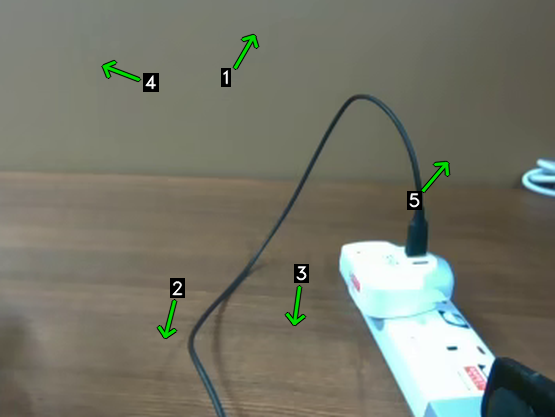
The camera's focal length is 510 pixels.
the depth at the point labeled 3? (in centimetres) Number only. 39.7
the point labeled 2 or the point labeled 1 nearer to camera point labeled 2
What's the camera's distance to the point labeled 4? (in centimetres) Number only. 58.4
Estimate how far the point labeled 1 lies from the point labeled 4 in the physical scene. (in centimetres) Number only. 17.9
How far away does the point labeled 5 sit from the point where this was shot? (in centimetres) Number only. 65.0
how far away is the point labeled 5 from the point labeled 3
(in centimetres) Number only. 35.2
